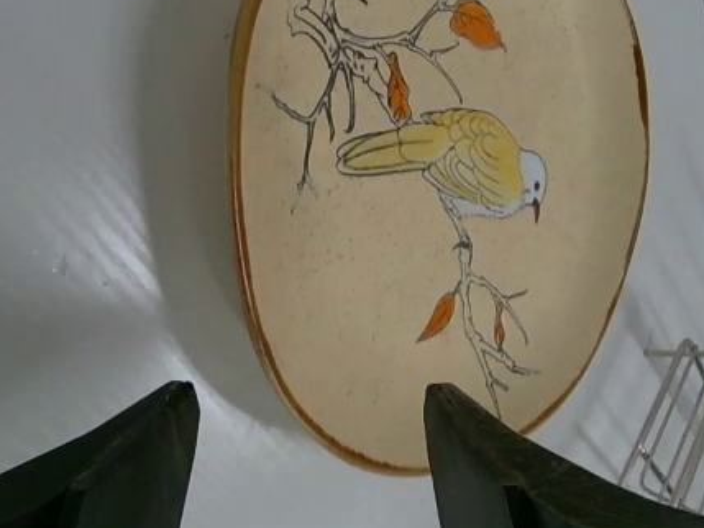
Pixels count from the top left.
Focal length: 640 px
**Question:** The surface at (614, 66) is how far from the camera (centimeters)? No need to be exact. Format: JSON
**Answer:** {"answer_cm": 26}

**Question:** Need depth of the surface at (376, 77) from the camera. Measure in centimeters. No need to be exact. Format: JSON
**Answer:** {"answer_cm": 20}

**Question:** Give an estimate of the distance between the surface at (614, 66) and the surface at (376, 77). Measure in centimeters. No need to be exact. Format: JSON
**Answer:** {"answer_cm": 12}

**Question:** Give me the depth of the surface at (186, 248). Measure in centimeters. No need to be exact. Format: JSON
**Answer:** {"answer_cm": 17}

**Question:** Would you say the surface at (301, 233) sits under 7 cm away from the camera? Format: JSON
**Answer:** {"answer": false}

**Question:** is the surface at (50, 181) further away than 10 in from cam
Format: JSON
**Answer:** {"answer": false}

